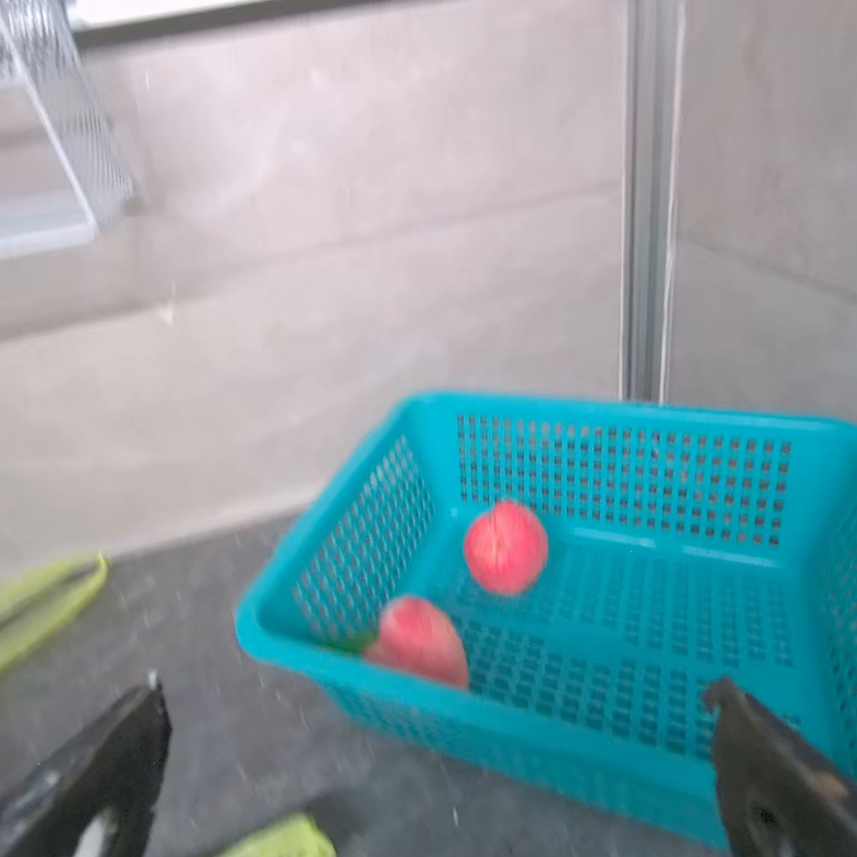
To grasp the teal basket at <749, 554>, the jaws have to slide right.
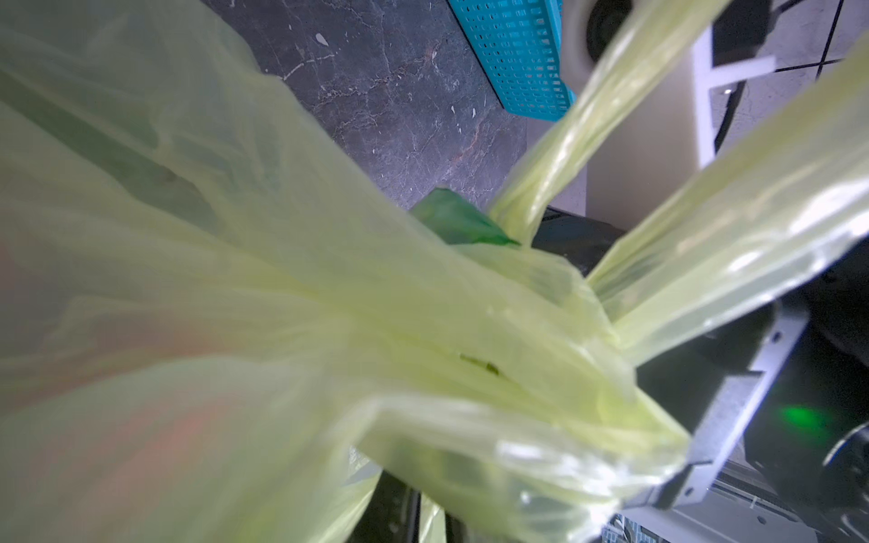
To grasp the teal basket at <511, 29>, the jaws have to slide right.
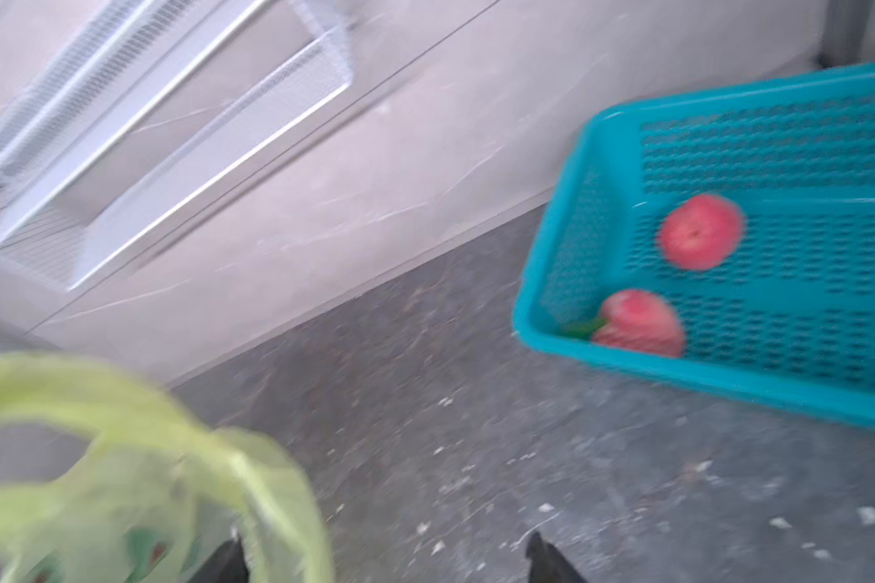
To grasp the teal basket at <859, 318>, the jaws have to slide right.
